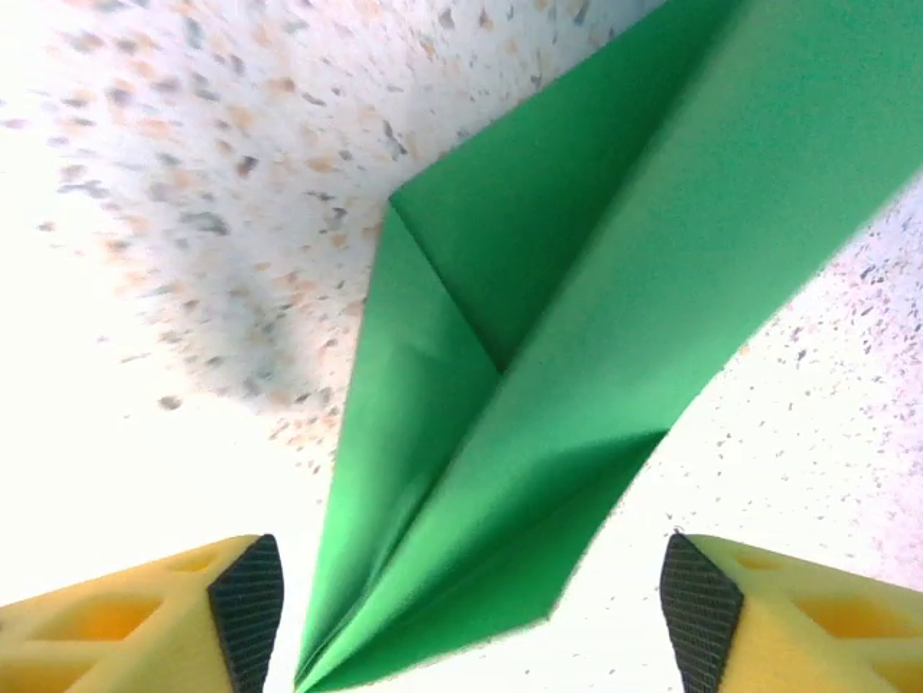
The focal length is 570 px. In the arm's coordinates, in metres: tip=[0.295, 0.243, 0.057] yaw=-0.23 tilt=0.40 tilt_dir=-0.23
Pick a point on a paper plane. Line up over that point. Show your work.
Paper plane: at (577, 289)
Where the gripper would land: (396, 429)
Error right in the picture ≈ 0.038 m
Error up in the picture ≈ 0.031 m
Picture right, in the arm's axes = (cos(yaw), sin(yaw)) = (cos(-0.23), sin(-0.23)) = (0.974, -0.228)
Picture up, in the arm's axes = (-sin(yaw), cos(yaw)) = (0.228, 0.974)
Move = error right × picture right + error up × picture up = 0.038 × (0.974, -0.228) + 0.031 × (0.228, 0.974) = (0.044, 0.022) m
Goal = tip + move = (0.295, 0.243) + (0.044, 0.022) = (0.339, 0.265) m
Distance to move = √(0.044² + 0.022²) = 0.049 m
Lined up already (within 0.02 m)? 0.049 ≥ 0.02, so no
